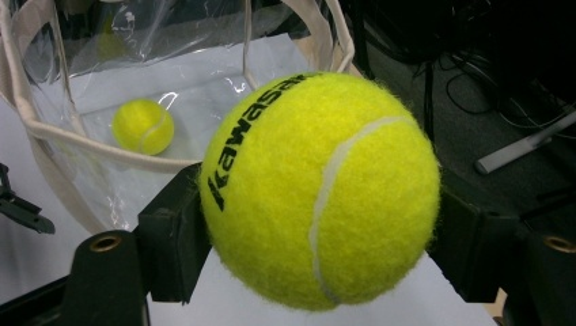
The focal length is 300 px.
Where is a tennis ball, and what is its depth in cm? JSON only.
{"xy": [318, 179], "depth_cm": 6.2}
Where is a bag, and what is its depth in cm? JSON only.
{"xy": [231, 41], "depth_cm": 45.4}
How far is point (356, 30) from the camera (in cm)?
143.1
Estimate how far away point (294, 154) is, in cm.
6.3
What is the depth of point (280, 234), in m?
0.06
